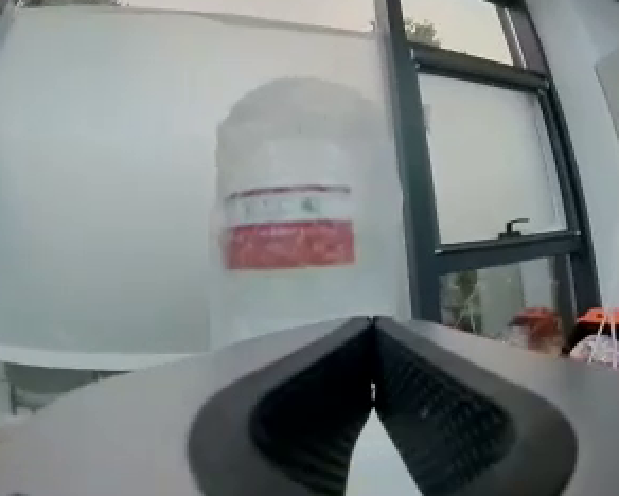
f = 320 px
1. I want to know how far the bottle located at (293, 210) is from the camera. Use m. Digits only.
0.385
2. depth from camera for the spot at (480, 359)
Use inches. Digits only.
3.0
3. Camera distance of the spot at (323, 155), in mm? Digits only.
390
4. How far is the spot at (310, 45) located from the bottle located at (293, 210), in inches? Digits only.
39.0
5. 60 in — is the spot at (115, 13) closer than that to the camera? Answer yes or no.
Yes.
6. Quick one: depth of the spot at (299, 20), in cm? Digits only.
107.9
